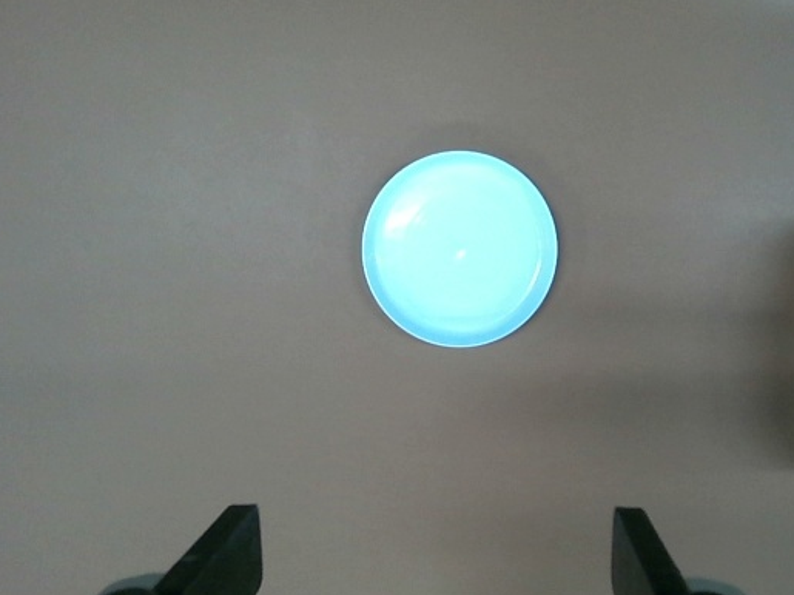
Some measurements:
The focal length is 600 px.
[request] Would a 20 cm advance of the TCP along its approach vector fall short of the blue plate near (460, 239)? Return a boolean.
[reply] true
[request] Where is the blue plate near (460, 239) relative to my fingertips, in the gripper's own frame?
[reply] 0.3 cm left, 9.8 cm up, 42.3 cm forward
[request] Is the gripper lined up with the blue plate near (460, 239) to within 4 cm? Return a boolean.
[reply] false
